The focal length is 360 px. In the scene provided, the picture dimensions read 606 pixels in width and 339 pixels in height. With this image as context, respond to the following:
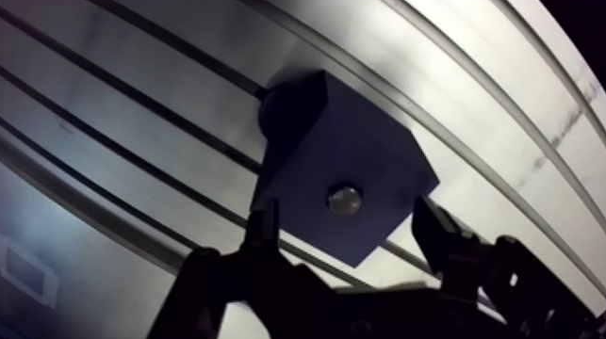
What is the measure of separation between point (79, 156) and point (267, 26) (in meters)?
0.19

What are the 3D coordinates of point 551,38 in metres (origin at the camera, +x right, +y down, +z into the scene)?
(0.181, -0.094, 0.203)

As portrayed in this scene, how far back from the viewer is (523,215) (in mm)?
276

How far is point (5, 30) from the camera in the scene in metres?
0.21

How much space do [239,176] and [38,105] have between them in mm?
186

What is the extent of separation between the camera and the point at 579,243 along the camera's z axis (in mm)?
292

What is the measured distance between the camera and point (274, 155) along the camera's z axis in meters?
0.21

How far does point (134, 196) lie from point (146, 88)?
0.10 meters

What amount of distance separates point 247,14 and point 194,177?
0.13 m

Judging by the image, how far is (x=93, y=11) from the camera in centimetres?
20.6

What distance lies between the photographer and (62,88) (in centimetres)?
23.3

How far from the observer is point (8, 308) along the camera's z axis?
371 millimetres

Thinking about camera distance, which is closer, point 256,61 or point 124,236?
point 256,61

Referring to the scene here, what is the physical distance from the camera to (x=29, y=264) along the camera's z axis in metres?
0.32

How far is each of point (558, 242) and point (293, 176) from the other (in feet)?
0.99

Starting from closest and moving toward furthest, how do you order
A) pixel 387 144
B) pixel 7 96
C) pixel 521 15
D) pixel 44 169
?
pixel 387 144 < pixel 521 15 < pixel 7 96 < pixel 44 169

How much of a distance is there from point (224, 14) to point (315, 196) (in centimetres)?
12.7

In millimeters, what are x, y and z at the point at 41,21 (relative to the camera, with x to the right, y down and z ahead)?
(-198, -115, 206)

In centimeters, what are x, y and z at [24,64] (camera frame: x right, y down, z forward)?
(-22.7, -8.7, 22.2)

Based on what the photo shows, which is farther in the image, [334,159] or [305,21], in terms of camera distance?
[305,21]

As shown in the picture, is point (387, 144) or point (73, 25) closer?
point (387, 144)

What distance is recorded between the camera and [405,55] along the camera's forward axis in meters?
0.22

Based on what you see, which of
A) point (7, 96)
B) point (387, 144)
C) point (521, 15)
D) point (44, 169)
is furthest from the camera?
point (44, 169)
